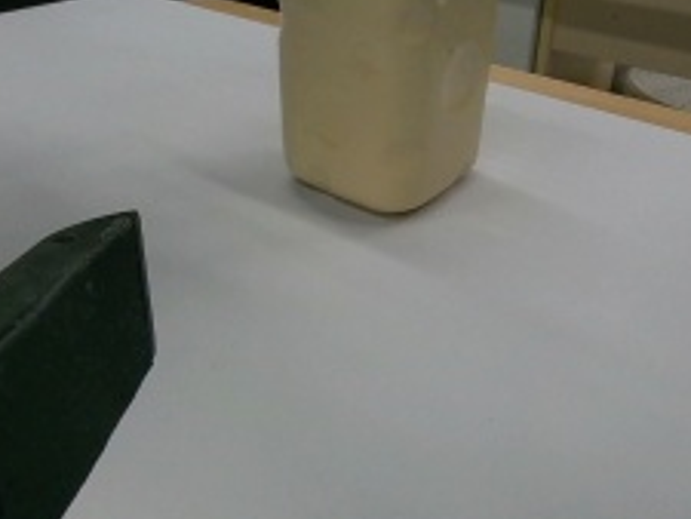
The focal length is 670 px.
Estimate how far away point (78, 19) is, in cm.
58.8
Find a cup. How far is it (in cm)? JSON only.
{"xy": [385, 26], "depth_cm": 26.5}
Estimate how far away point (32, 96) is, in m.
0.431
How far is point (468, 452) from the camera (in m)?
0.200
